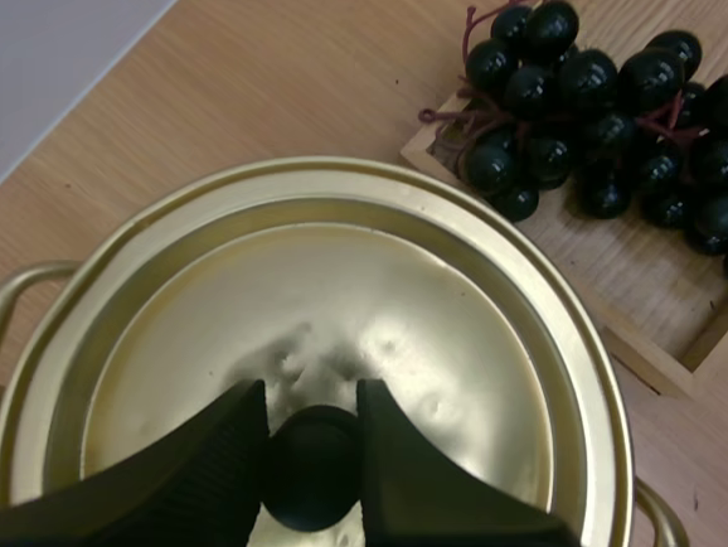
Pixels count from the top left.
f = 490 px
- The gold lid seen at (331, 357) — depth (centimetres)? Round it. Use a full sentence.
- The z-distance from the camera to the gold lid seen at (331, 357) is 15 cm.
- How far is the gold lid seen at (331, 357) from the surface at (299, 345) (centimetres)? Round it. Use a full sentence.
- The estimated distance from the surface at (299, 345) to the gold lid seen at (331, 357) is 1 cm.
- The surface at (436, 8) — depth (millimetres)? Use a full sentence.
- The estimated depth of the surface at (436, 8) from the camera is 250 mm.
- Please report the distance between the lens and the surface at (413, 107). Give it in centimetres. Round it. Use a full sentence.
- The range from the camera to the surface at (413, 107) is 24 cm.
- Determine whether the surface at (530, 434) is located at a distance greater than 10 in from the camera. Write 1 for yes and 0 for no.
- 0
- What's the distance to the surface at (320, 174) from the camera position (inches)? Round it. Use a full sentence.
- The distance from the camera to the surface at (320, 174) is 6 in.
